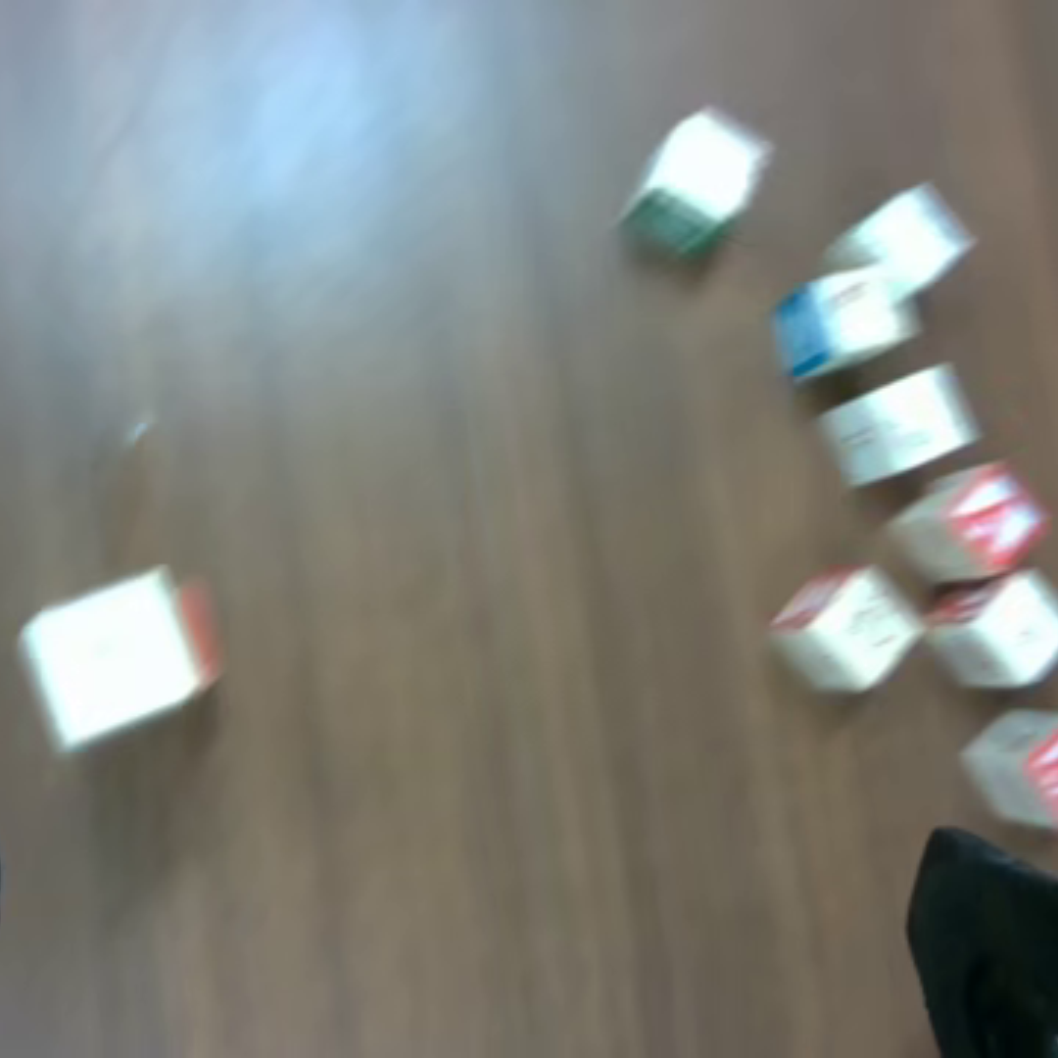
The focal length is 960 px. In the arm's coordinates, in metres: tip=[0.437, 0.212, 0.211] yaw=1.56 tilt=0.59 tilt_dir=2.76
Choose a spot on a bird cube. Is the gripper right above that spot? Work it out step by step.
Bird cube: pixel (847, 630)
Where the gripper would land: (292, 711)
Error right in the picture ≈ 0.182 m
Error up in the picture ≈ 0.028 m
Picture right, in the arm's axes = (cos(yaw), sin(yaw)) = (cos(1.56), sin(1.56)) = (0.011, 1.000)
Picture up, in the arm's axes = (-sin(yaw), cos(yaw)) = (-1.000, 0.011)
Move = error right · picture right + error up · picture up = 0.182 · (0.011, 1.000) + 0.028 · (-1.000, 0.011) = (-0.026, 0.182) m
New position = tip + move = (0.437, 0.212) + (-0.026, 0.182) = (0.411, 0.394) m
Distance to move = √((-0.026)² + 0.182²) = 0.184 m
Lined up (within 0.02 m)? 0.184 ≥ 0.02, so no
